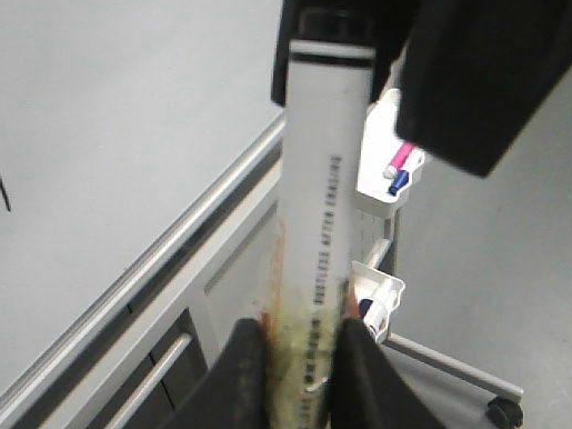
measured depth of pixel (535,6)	3.0 inches.
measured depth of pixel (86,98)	10.5 inches.
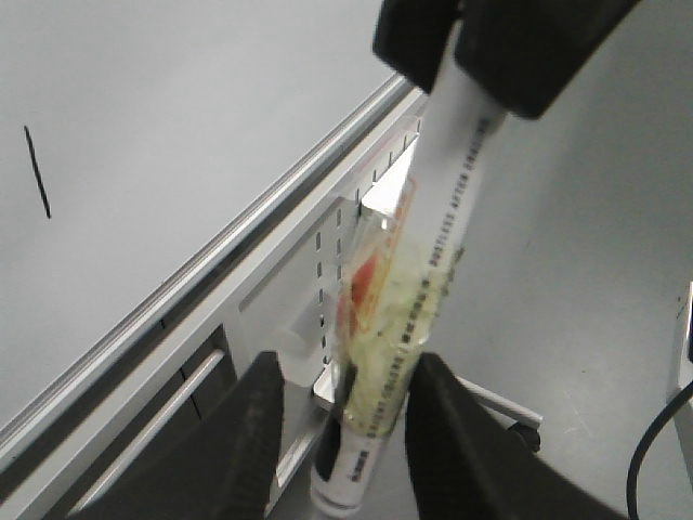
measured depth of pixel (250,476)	3.6 inches.
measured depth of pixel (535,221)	64.2 inches.
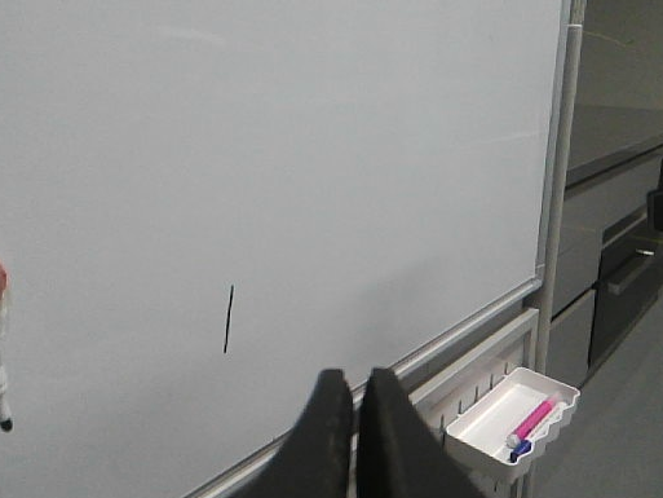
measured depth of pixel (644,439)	73.9 inches.
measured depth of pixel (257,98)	15.1 inches.
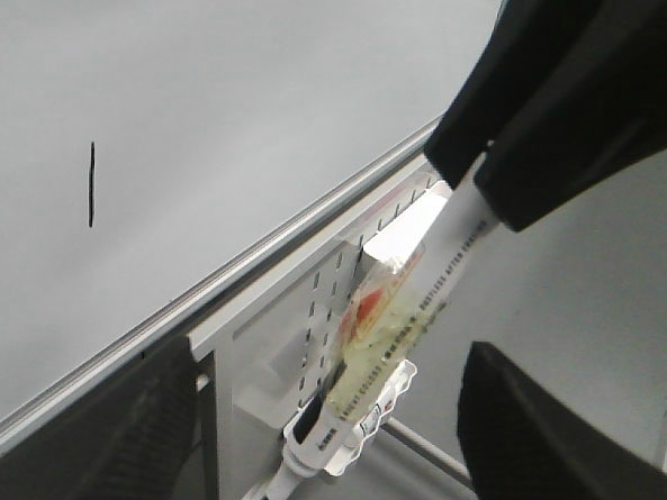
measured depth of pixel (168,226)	12.2 inches.
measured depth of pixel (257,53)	11.9 inches.
